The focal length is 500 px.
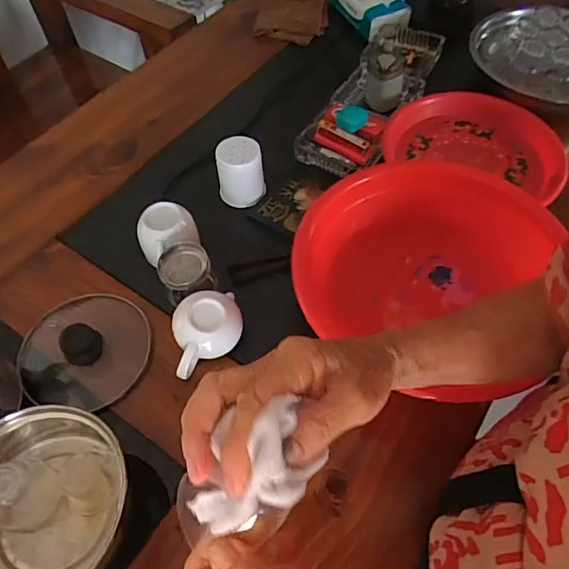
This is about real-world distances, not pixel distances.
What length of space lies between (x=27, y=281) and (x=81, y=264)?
6.9 centimetres

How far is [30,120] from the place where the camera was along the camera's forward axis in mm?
1333

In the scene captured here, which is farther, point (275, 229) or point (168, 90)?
point (168, 90)

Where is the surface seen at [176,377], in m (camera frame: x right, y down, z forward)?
(-0.122, 0.105, 0.565)

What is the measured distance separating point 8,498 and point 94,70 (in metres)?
1.207

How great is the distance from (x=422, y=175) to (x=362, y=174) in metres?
0.076

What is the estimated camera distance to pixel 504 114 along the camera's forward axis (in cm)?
77.2

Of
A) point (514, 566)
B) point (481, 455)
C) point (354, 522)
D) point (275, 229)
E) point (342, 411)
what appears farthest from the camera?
point (275, 229)

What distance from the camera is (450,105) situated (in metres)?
0.780

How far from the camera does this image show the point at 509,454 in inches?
16.08

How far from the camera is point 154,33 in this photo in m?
1.083

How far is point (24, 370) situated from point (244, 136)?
411 millimetres

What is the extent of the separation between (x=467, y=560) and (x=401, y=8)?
2.900 feet

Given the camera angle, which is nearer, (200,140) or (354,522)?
(354,522)

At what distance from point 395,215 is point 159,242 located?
0.976 ft

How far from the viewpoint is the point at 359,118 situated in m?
0.730

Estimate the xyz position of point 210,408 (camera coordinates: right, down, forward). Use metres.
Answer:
(-0.040, 0.066, 0.270)

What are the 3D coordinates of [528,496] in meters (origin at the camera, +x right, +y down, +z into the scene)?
(0.155, 0.134, 0.321)

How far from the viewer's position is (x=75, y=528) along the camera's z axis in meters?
0.473

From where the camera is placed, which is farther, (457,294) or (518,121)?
(518,121)

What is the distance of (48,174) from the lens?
28.42 inches

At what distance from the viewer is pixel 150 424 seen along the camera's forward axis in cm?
54.8

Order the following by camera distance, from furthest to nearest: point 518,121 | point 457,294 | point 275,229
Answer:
point 518,121 > point 275,229 > point 457,294
